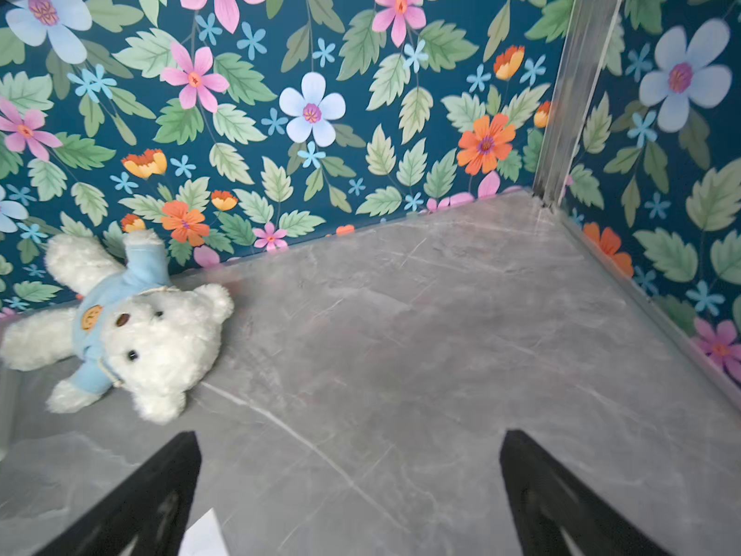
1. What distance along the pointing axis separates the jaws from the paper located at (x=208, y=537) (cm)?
8.7 cm
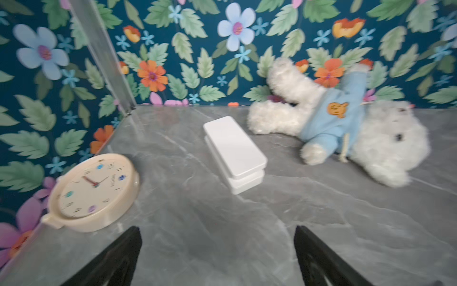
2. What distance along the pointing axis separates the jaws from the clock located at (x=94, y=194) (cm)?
13.6 cm
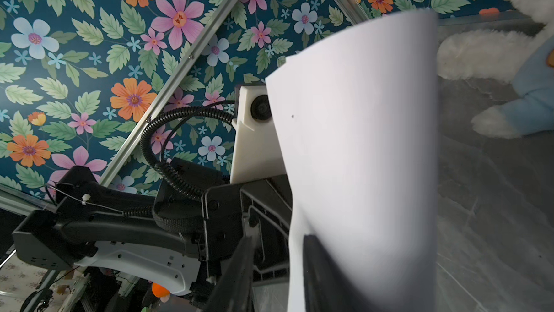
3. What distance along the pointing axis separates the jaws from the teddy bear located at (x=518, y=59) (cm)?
22.2 cm
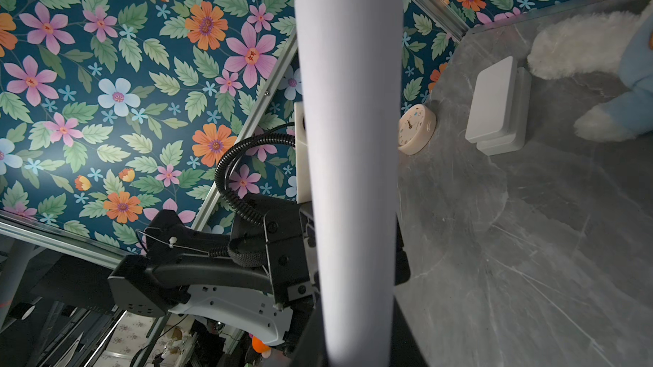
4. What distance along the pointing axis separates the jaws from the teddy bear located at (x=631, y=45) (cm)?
19.4 cm
